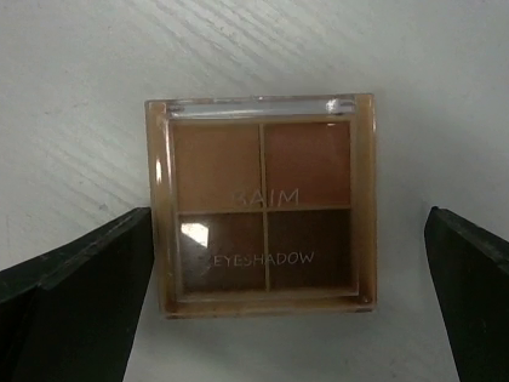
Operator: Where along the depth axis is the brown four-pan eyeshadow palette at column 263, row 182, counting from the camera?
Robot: 5.5 in
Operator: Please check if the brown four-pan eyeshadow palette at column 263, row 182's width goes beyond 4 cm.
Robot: yep
